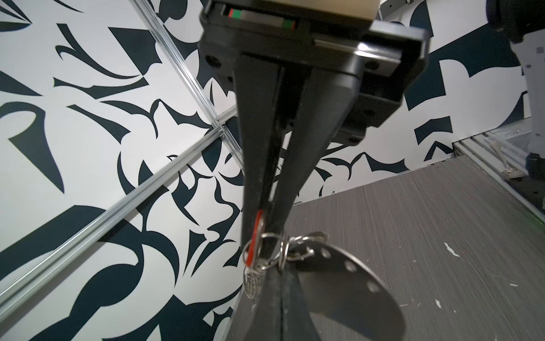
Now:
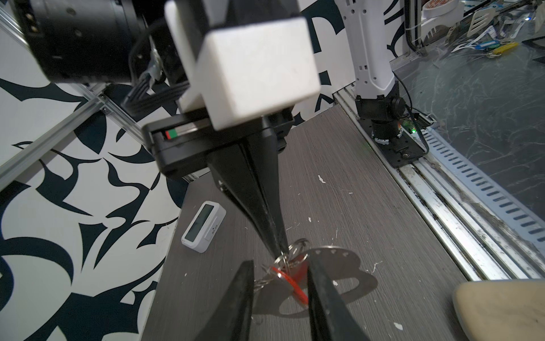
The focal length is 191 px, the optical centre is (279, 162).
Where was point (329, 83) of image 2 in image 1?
[449, 130]
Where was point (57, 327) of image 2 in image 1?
[158, 326]
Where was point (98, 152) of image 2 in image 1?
[212, 170]
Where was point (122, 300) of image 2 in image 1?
[204, 318]
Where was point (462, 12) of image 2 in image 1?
out of view
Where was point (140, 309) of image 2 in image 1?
[216, 334]
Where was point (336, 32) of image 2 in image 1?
[470, 75]
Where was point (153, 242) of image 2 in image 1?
[235, 265]
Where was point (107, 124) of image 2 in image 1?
[221, 148]
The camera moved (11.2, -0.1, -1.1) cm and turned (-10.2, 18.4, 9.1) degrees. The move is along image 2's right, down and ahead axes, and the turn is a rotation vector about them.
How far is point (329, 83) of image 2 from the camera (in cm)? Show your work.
Match in image 1: (449, 130)
Lens distortion: small
Corrected for the turn = (449, 130) rotated by (10.2, -18.4, -9.1) degrees = (359, 84)
Parallax in x = 359 - 329 = 30 px
Pixels from centre = 359 - 279 = 80 px
Depth = (focal length * move right - pixels from centre * move ahead) / parallax = (191 * 11.2 - 80 * (-1.1)) / 30 = (2139.2 - (-88)) / 30 = 2227.2 / 30 = 74.2 cm
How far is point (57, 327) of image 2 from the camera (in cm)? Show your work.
Match in image 1: (158, 326)
Lens distortion: small, but non-square pixels can throw off triangulation
Depth ~ 39.9 cm
